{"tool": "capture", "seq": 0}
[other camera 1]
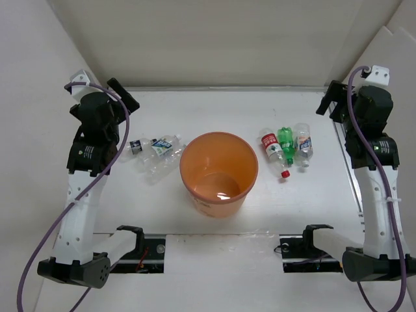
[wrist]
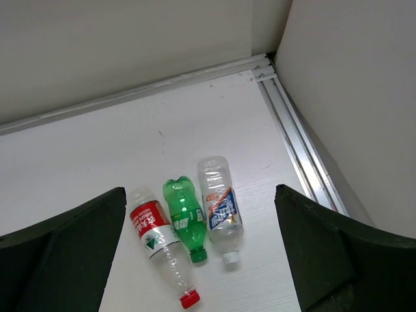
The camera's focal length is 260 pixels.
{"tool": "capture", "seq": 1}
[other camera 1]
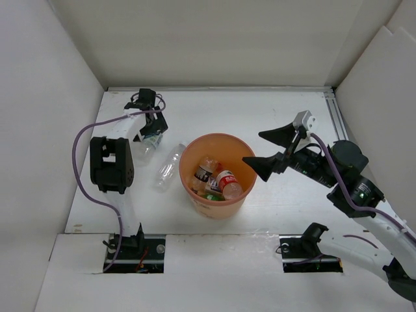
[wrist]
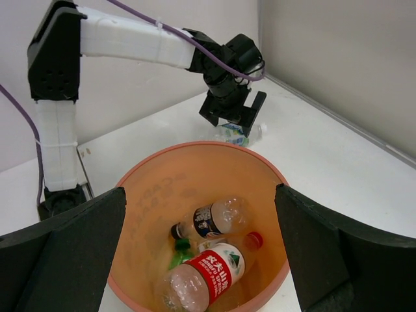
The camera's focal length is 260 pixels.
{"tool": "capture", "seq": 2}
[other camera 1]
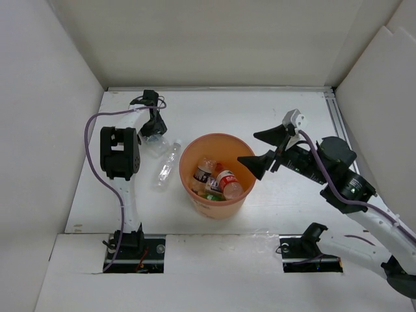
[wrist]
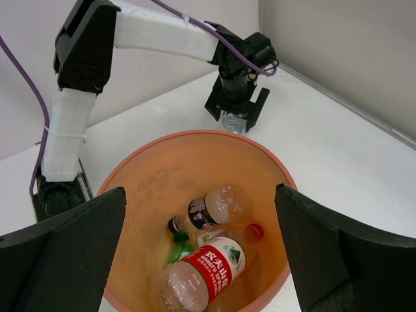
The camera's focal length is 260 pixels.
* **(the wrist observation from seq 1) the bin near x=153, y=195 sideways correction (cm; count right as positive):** -8.4
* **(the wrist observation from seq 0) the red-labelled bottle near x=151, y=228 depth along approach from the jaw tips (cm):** 11.5
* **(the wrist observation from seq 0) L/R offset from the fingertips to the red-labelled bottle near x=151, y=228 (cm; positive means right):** -9.7
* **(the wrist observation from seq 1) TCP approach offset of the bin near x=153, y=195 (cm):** 13.8
